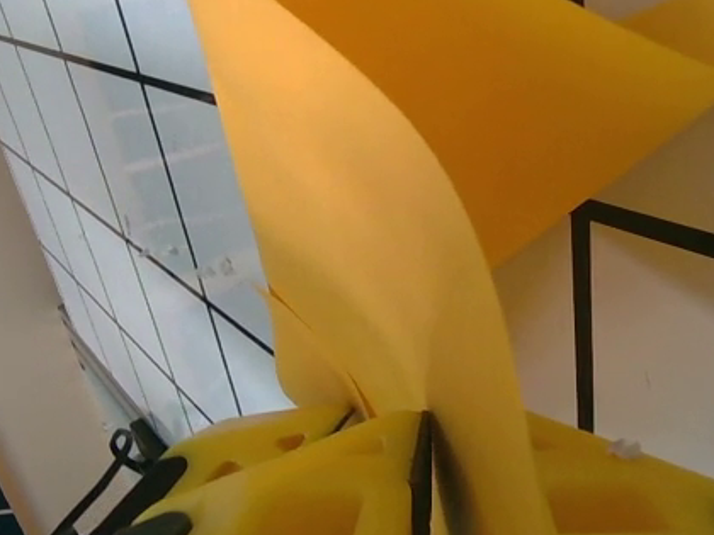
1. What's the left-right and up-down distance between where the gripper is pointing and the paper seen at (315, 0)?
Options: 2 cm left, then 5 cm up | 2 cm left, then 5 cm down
2 cm left, then 5 cm up
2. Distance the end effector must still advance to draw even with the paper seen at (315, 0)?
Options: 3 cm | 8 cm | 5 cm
3 cm
